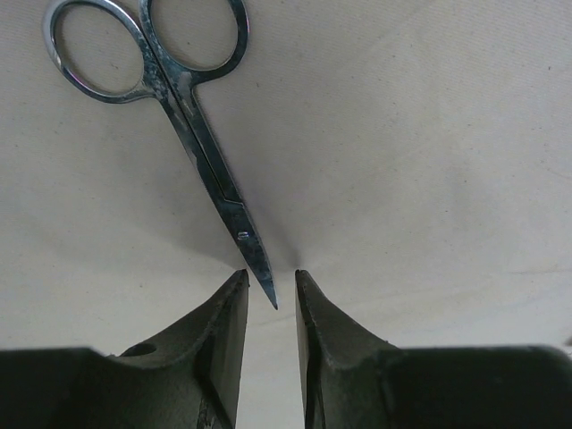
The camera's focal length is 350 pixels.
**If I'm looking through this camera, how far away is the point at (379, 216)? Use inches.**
around 5.5 in

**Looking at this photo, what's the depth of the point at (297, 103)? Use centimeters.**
around 10.7 cm

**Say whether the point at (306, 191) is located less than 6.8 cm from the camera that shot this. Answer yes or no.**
no

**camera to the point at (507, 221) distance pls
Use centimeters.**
around 14.4 cm

